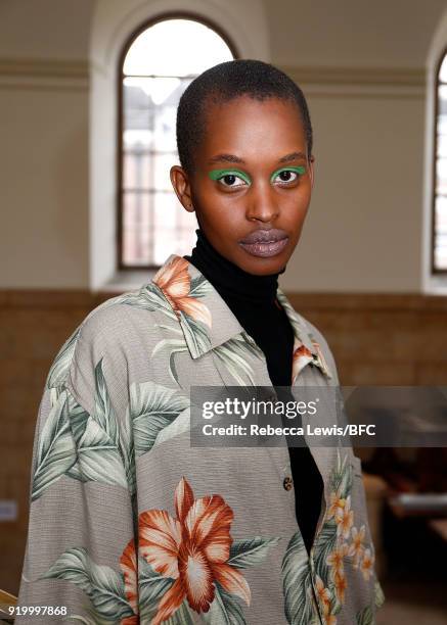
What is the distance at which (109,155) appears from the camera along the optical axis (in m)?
5.85

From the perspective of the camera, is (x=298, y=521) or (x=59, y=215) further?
(x=59, y=215)

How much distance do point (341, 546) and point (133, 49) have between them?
538 centimetres

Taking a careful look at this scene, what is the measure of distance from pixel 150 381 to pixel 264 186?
282 mm

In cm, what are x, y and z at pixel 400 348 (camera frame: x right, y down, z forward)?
(118, 24, 564)

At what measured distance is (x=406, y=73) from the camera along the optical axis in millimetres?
5383

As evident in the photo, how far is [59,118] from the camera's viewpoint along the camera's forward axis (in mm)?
5352

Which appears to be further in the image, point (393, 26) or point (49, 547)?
point (393, 26)

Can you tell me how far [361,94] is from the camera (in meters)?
5.41

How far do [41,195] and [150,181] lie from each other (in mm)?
1007

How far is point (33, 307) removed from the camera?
5.48 metres

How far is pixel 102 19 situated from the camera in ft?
17.9

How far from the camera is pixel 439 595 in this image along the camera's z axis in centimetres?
474

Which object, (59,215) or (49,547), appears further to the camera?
(59,215)

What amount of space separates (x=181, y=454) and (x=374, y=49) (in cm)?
483

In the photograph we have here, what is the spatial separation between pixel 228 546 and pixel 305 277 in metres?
4.49

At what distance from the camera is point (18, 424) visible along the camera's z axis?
5.54 metres

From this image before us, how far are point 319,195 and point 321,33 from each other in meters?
1.02

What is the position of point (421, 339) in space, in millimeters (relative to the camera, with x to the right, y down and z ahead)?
(1322, 181, 5629)

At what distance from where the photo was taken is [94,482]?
3.33 ft

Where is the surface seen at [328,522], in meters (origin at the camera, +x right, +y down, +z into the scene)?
(0.14, 0.29, 1.16)
